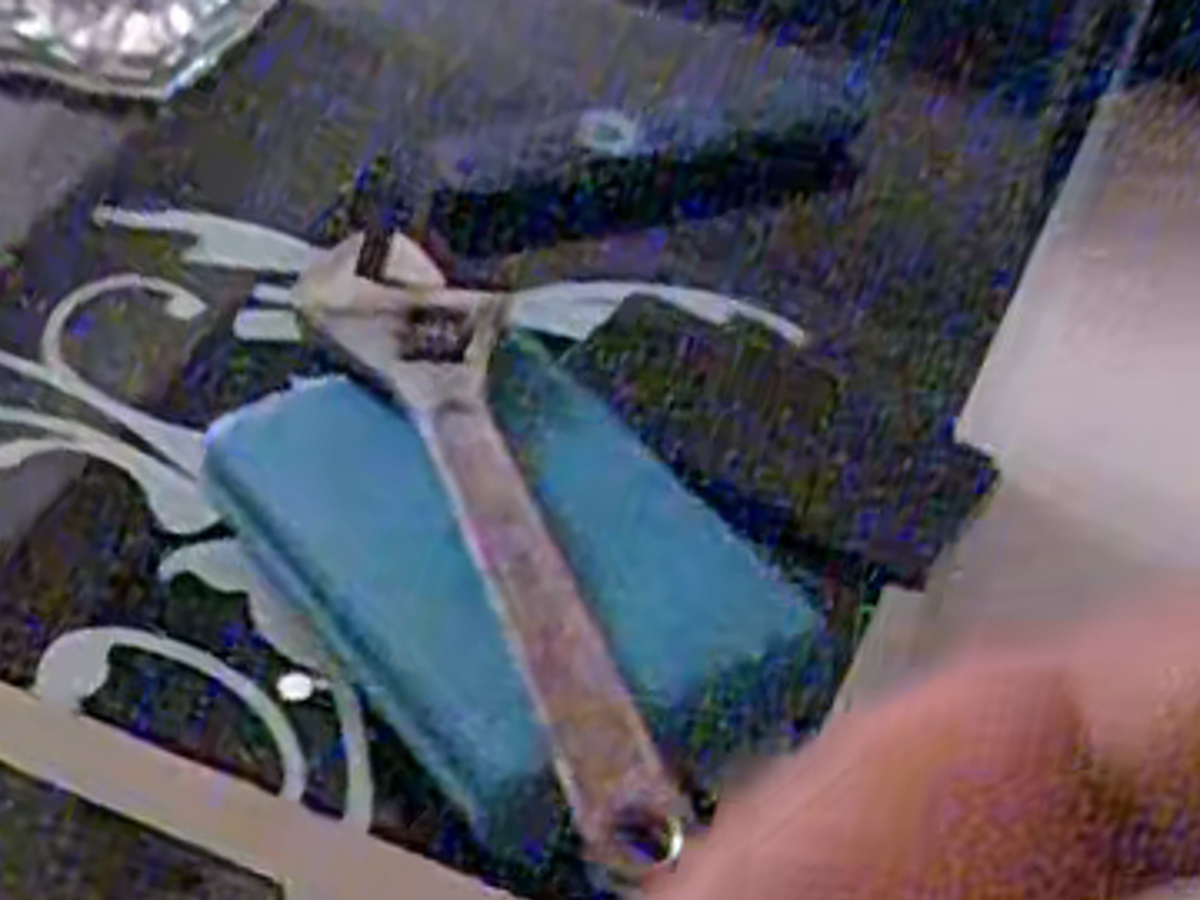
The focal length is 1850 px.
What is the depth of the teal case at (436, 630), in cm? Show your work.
Opposite edges: (216, 421), (536, 816)
Real size ~ 17.0 cm
Size in the image = sqrt((536 - 216)**2 + (816 - 421)**2) = 508 px
Distance from the camera = focal length * real size / size in the image = 1850 * 17.0 / 508 = 61.9 cm
